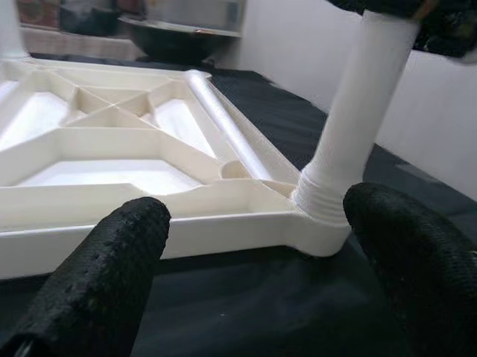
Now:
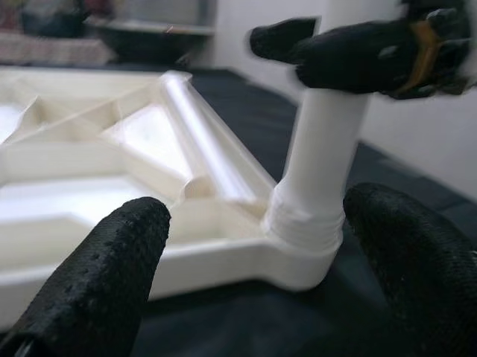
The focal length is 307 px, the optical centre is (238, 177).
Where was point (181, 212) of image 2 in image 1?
[217, 189]
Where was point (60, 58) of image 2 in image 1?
[92, 54]
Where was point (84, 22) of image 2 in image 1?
[119, 19]
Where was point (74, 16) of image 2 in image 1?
[108, 15]
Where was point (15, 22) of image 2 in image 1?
[52, 20]
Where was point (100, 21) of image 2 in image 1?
[132, 21]
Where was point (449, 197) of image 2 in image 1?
[465, 202]
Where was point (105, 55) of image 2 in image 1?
[134, 53]
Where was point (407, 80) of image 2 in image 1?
moved
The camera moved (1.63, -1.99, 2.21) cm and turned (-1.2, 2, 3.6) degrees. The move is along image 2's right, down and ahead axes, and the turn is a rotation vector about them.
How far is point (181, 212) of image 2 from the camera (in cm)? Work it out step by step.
Same point in image 1: (217, 189)
Lens distortion: small
Without the rotation = (217, 189) rotated by (1.2, -2, -3.6) degrees = (207, 184)
Parallax in y = 184 − 212 = -28 px
Pixels from centre = 184 − 177 = 7 px
Depth = (focal length × move down − pixels from centre × move ahead) / parallax = (307 × (-1.99) − 7 × 2.21) / (-28) = (-610.93 − 15.47) / (-28) = -626.4 / (-28) = 22.4 cm
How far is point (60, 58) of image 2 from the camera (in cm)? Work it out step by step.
Same point in image 1: (92, 54)
Lens distortion: small
Without the rotation = (92, 54) rotated by (1.2, -2, -3.6) degrees = (69, 54)
Parallax in x = 69 − 60 = 9 px, too small to triangulate
Depth by eye ≈ 100.6 cm
